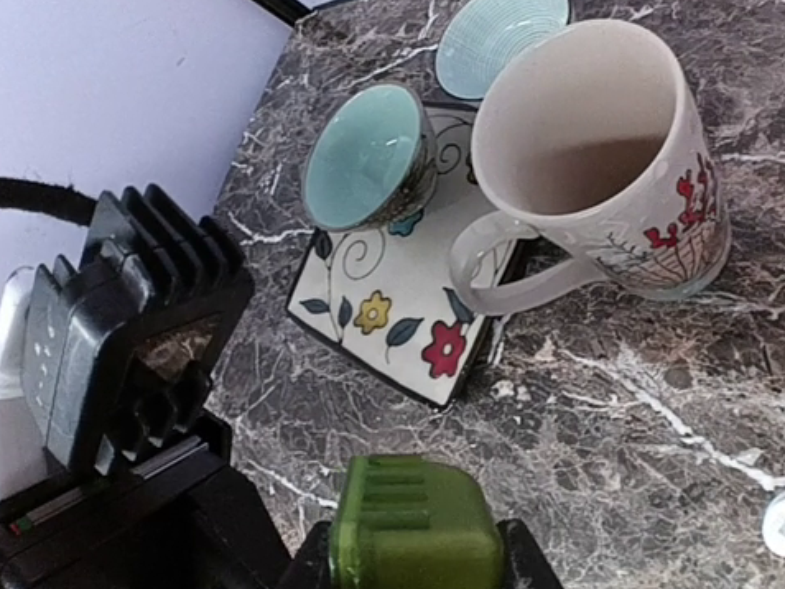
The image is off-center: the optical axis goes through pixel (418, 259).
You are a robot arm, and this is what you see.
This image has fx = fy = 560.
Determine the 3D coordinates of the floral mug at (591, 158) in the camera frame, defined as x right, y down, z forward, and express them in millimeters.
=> (89, -51, 276)
